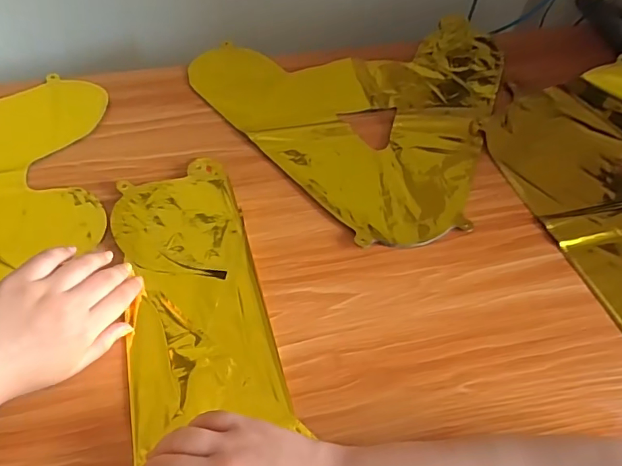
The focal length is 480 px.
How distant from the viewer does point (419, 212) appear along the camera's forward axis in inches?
19.65

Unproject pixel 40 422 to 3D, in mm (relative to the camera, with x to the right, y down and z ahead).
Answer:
(-208, 146, 343)

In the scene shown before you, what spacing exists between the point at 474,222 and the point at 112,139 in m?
0.396

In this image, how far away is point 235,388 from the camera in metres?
0.375

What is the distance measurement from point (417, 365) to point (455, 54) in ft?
1.425

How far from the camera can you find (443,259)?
472 mm

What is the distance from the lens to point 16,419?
340 millimetres

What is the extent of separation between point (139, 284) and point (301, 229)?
163mm

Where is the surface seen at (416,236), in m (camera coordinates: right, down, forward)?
(0.101, 0.004, 0.484)

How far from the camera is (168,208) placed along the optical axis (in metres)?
0.472

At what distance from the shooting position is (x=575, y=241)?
19.56 inches

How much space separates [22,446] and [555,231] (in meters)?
0.517

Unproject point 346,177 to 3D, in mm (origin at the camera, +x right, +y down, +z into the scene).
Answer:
(35, -57, 513)

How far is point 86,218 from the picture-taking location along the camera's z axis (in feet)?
1.477

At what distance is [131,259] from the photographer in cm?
43.3

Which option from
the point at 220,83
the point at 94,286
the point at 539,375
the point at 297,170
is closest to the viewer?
the point at 94,286

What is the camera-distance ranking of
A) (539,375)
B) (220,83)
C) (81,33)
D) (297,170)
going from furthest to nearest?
(81,33)
(220,83)
(297,170)
(539,375)

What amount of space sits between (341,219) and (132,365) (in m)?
0.239

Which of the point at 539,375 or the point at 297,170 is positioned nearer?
the point at 539,375

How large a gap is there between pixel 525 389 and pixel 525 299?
0.086m

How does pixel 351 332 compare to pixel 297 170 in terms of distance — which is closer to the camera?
pixel 351 332

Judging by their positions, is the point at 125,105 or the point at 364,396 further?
the point at 125,105

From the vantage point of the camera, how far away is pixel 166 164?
0.509 meters
